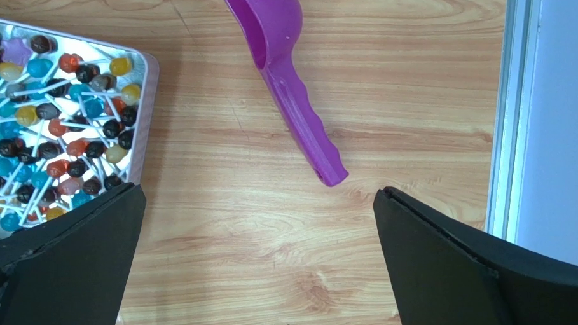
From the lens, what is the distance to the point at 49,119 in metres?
0.30

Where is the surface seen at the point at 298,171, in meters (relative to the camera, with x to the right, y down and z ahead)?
(0.007, 0.007, 0.356)

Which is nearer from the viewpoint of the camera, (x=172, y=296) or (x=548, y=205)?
(x=172, y=296)

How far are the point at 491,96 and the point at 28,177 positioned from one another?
39.5 cm

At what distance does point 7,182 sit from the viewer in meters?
0.30

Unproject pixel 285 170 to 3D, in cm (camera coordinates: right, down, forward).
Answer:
(-0.3, 0.6, 35.4)

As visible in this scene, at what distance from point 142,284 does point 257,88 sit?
19.5 centimetres

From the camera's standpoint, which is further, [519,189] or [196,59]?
[519,189]

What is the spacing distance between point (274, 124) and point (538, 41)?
0.25 meters

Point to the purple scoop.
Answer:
(278, 40)

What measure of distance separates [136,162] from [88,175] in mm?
40

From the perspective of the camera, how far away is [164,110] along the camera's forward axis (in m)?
0.33

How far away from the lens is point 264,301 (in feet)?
1.22

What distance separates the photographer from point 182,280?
1.165 feet

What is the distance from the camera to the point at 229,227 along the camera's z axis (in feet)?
1.16

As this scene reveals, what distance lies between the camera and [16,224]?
30.8 centimetres

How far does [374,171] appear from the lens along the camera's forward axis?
368 mm
